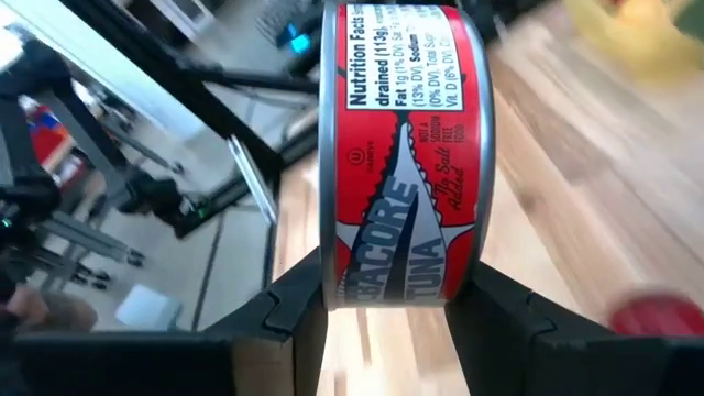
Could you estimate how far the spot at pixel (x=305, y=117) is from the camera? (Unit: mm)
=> 691 millimeters
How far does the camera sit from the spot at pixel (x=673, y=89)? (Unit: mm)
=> 304 millimeters
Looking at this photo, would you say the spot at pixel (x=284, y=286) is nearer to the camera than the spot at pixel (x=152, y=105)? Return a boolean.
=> true
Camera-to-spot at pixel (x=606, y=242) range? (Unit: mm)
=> 268 millimeters
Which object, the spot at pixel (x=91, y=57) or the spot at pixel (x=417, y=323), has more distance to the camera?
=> the spot at pixel (x=91, y=57)
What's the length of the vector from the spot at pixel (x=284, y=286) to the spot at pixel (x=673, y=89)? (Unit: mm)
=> 386 millimeters
